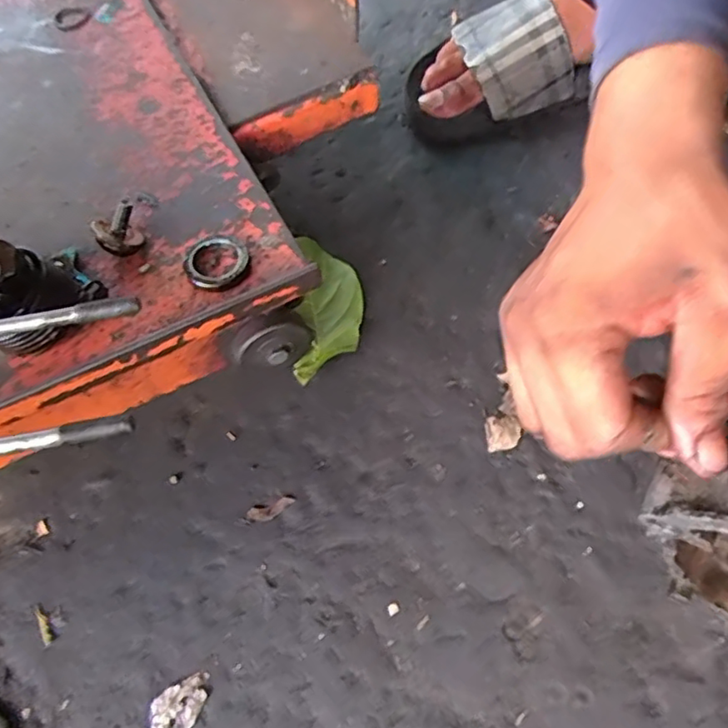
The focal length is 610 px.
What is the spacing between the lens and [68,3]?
362 mm

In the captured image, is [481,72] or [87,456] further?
[481,72]

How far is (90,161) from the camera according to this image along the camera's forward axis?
0.954ft

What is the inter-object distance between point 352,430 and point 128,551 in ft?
0.514

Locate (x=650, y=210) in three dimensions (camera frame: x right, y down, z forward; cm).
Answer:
(9.9, -5.3, 21.0)

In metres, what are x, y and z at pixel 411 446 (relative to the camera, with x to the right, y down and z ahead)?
(0.030, 0.054, 0.392)

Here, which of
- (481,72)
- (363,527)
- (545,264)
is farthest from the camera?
(481,72)

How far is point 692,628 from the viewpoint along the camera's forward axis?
32.9 centimetres

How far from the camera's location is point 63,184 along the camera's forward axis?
283mm

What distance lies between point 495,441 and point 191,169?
237 mm

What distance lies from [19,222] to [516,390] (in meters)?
0.233

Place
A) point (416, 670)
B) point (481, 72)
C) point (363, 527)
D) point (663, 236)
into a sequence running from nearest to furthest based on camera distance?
point (663, 236), point (416, 670), point (363, 527), point (481, 72)

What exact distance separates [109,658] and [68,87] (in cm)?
31.3

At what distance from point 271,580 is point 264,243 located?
20.3 centimetres

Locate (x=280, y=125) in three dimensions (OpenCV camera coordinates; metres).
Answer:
(-0.044, -0.125, 0.318)

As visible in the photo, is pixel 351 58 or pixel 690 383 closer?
pixel 690 383

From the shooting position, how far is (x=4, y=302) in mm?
212

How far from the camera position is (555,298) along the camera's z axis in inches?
8.43

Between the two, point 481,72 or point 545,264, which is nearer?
point 545,264

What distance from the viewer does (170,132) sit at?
0.985ft

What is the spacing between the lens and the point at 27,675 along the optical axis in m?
0.340

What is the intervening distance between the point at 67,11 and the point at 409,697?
1.421 ft

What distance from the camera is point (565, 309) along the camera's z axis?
0.209 metres
